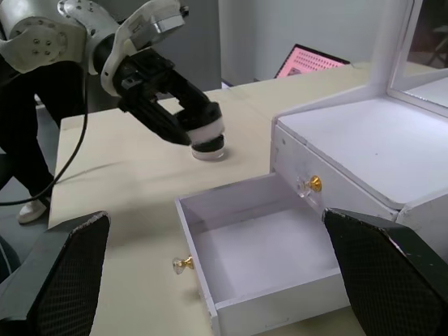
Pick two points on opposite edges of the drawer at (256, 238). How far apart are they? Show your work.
Actual size: about 14.3 cm
Edges: (239, 183), (284, 325)
Apparent size = sqrt((284 - 239)^2 + (325 - 183)^2) = 149 px
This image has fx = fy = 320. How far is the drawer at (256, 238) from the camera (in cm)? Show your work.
Distance from the camera = focal length * actual size / apparent size = 320 * 14.3 / 149 = 30.7 cm
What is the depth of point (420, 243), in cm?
7.1
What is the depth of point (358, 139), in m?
0.265
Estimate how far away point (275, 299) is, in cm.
23.1
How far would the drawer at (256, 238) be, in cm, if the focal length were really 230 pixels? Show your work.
Distance from the camera = focal length * actual size / apparent size = 230 * 14.3 / 149 = 22.1 cm
